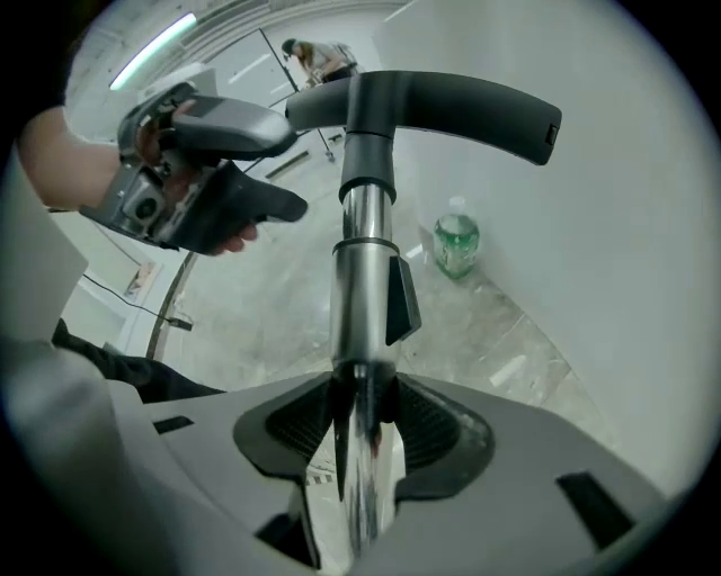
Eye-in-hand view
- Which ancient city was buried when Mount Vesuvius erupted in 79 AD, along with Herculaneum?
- Pompeii was buried by that eruption.
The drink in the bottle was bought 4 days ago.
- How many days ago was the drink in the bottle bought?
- It was bought 4 days ago.
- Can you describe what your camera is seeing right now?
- A fisheye view looks past gripper jaws at a metal pole with a dark curved handle, with a hand wearing a gripper device on the left, a bottle on the floor and a person in the background.
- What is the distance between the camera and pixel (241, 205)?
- Around 4.5 inches
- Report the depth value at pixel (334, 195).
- Around 41.4 inches
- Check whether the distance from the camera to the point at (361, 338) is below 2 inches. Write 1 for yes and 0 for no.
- 0
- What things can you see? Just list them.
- Metal pole with dark handle, bottle, hand-worn gripper device, person, ceiling light, cable
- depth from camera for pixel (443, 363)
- Around 13.2 inches
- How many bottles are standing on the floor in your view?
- One
